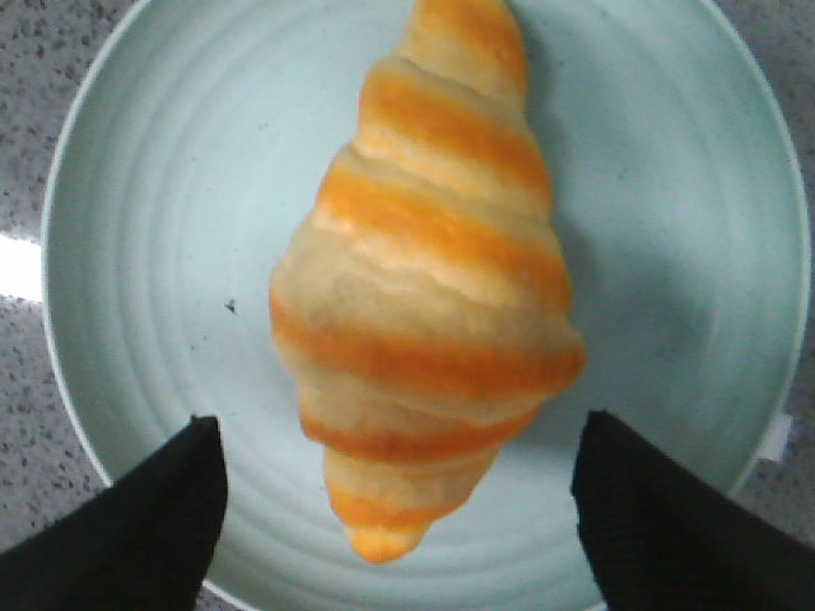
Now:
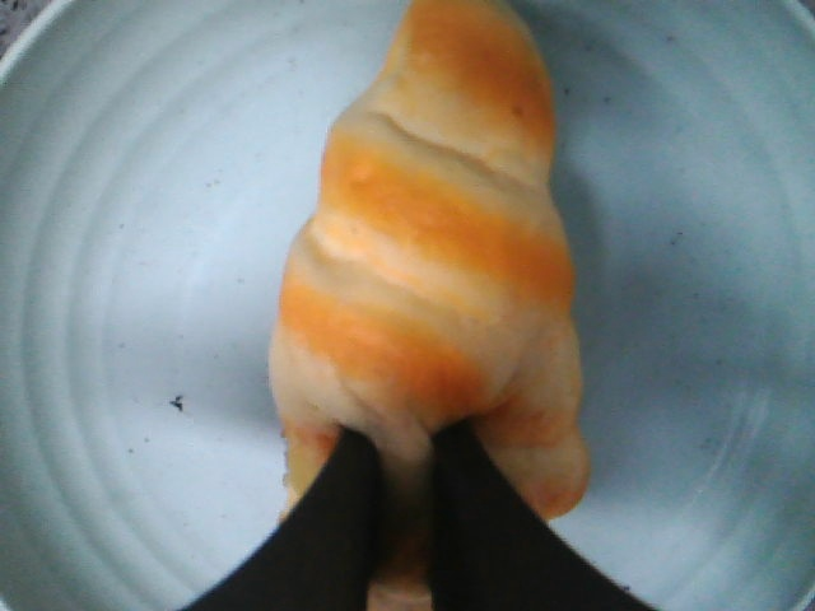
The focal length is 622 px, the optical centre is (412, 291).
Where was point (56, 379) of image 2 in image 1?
[138, 280]
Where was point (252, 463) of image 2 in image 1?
hidden
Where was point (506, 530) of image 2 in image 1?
on the gripper
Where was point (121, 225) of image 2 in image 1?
[193, 159]
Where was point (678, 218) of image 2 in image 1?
[627, 154]
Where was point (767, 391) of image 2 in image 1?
[710, 297]
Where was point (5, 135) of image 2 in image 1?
[117, 78]
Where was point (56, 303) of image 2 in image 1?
[142, 218]
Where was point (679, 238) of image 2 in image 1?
[629, 170]
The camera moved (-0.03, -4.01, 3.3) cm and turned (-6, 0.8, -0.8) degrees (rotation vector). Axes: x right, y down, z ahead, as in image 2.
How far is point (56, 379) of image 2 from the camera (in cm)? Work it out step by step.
In image 1: (138, 280)
Lens distortion: small
With the camera's turn undone = (138, 280) rotated by (6, -0.8, 0.8) degrees = (126, 210)
Disparity in y = 210 - 379 = -169 px
Pixels from centre = 210 - 291 = -81 px
Depth = (focal length * move down - pixels from centre * move ahead) / disparity = (622 * (-4.01) - (-81) * 3.3) / (-169) = (-2494.22 - (-267.3)) / (-169) = -2226.92 / (-169) = 13.2 cm
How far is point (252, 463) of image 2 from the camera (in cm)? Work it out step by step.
In image 1: hidden, so can't triangulate
Estimated depth ≈ 14.8 cm
